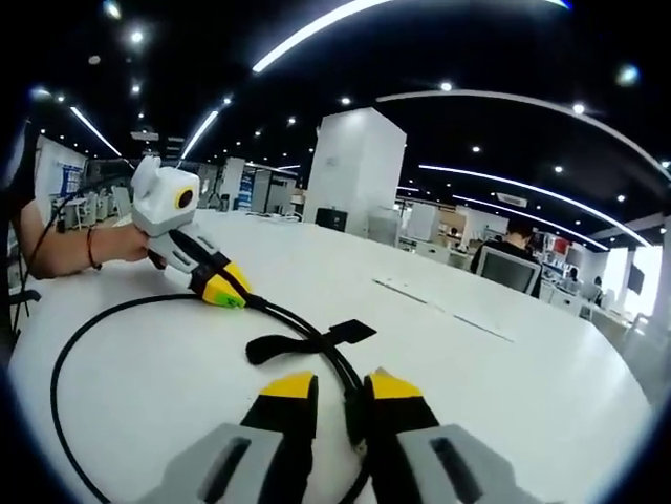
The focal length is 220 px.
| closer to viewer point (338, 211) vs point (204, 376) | point (204, 376) |
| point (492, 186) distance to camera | 4.29m |
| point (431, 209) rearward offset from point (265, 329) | 2.01m |
